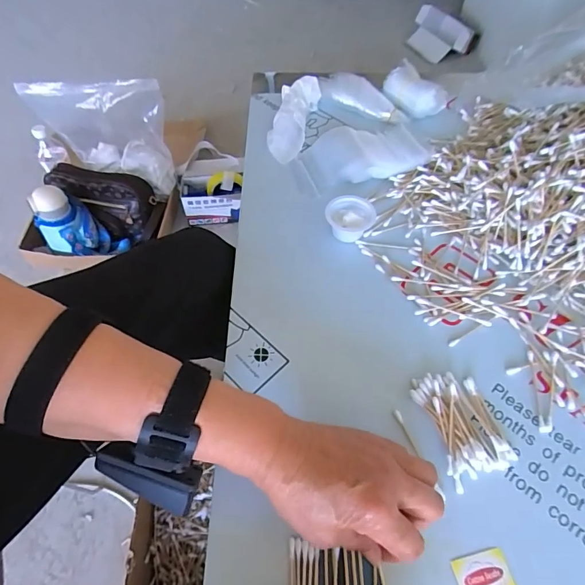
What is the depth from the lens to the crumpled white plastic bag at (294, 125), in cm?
55.6
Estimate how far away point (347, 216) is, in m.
0.44
